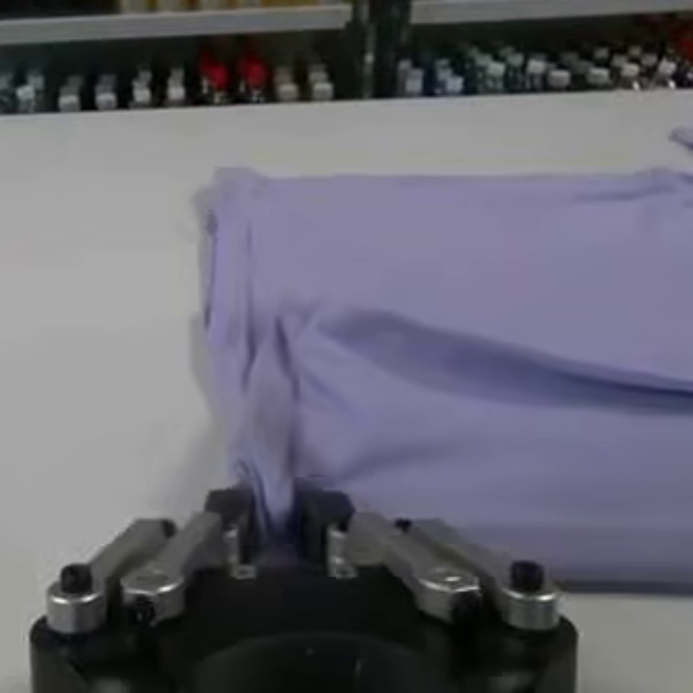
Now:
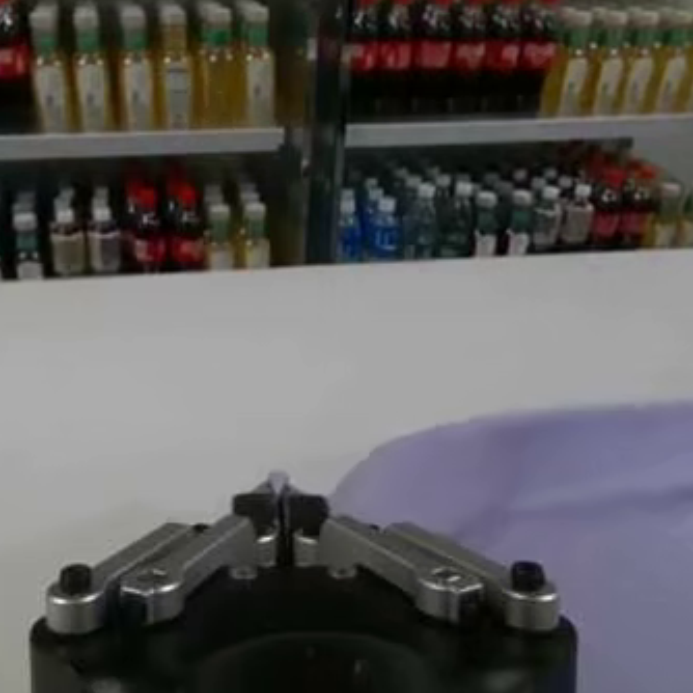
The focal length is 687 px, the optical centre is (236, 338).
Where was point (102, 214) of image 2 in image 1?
[177, 93]
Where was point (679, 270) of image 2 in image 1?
[675, 104]
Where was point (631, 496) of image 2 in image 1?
[543, 245]
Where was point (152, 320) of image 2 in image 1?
[193, 136]
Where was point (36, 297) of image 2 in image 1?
[103, 122]
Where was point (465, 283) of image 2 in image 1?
[468, 113]
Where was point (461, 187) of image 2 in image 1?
[533, 66]
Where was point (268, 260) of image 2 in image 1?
hidden
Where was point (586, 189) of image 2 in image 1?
[670, 67]
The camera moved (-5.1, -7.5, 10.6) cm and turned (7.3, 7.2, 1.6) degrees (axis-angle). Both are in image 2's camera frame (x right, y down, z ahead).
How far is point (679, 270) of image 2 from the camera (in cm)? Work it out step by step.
In image 1: (675, 104)
Lens distortion: small
With the camera's turn undone = (675, 104) rotated by (-7.3, -7.2, -1.6) degrees = (545, 200)
Parallax in x = 545 − 679 = -134 px
Pixels from centre = 545 − 236 = 309 px
Depth = (focal length × move right − pixels from centre × move ahead) ÷ parallax = (687 × (-5.1) − 309 × 10.6) ÷ (-134) = (-3503.7 − 3275.4) ÷ (-134) = -6779.1 ÷ (-134) = 50.6 cm
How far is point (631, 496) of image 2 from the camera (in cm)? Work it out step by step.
In image 1: (543, 245)
Lens distortion: small
With the camera's turn undone = (543, 245) rotated by (-7.3, -7.2, -1.6) degrees = (441, 329)
Parallax in x = 441 − 631 = -190 px
Pixels from centre = 441 − 236 = 205 px
Depth = (focal length × move right − pixels from centre × move ahead) ÷ parallax = (687 × (-5.1) − 205 × 10.6) ÷ (-190) = (-3503.7 − 2173) ÷ (-190) = -5676.7 ÷ (-190) = 29.9 cm
